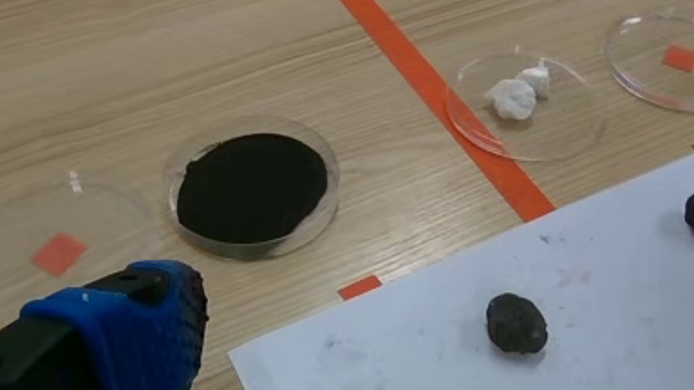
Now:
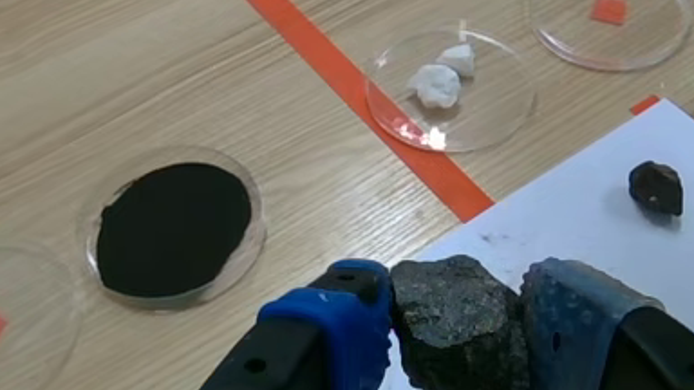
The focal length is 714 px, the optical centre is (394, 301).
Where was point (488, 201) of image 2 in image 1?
[550, 206]
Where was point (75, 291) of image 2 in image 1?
[153, 230]
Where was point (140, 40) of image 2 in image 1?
[240, 24]
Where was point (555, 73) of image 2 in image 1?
[624, 105]
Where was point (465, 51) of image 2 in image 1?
[543, 73]
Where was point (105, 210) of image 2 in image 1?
[190, 164]
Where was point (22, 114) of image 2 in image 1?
[124, 72]
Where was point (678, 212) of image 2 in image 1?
out of view
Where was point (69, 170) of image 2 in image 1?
[161, 126]
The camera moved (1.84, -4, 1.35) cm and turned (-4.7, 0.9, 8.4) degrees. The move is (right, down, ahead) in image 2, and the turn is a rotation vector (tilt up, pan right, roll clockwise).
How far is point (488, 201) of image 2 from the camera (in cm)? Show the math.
Same point in image 1: (550, 206)
Lens distortion: small
With the camera's turn undone = (550, 206) rotated by (4.7, -0.9, -8.4) degrees = (521, 125)
Parallax in y = 125 - 201 = -76 px
Pixels from centre = 125 - 301 = -176 px
Depth = (focal length * move down - pixels from centre * move ahead) / parallax = (714 * (-4) - (-176) * 1.35) / (-76) = (-2856 - (-237.6)) / (-76) = -2618.4 / (-76) = 34.5 cm
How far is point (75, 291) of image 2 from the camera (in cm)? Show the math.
Same point in image 1: (153, 230)
Lens distortion: small
With the camera's turn undone = (153, 230) rotated by (4.7, -0.9, -8.4) degrees = (126, 207)
Parallax in y = 207 - 291 = -84 px
Pixels from centre = 207 - 301 = -94 px
Depth = (focal length * move down - pixels from centre * move ahead) / parallax = (714 * (-4) - (-94) * 1.35) / (-84) = (-2856 - (-126.9)) / (-84) = -2729.1 / (-84) = 32.5 cm
